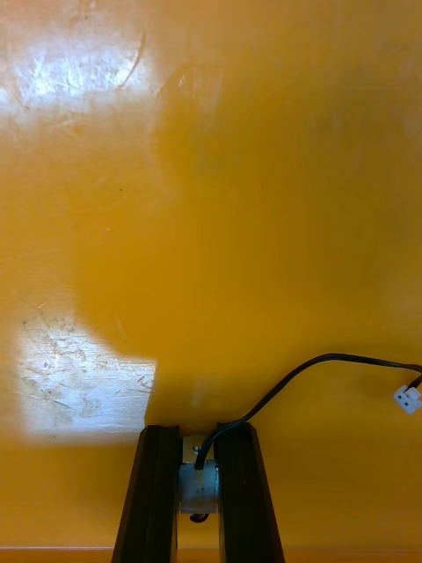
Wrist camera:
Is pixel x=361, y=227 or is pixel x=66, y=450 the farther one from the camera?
Pixel x=66, y=450.
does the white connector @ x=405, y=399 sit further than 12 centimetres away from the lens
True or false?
False.
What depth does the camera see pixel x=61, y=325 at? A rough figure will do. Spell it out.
Eight centimetres.
